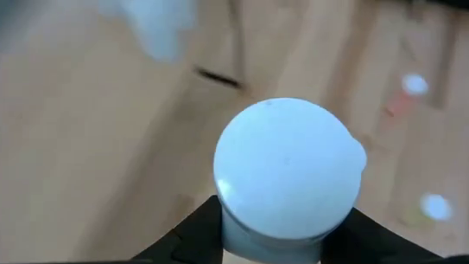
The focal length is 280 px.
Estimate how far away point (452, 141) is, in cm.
38.4
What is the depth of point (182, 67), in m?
0.26
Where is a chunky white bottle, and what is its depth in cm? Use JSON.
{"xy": [291, 158], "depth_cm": 7.8}
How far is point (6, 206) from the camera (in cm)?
21.3
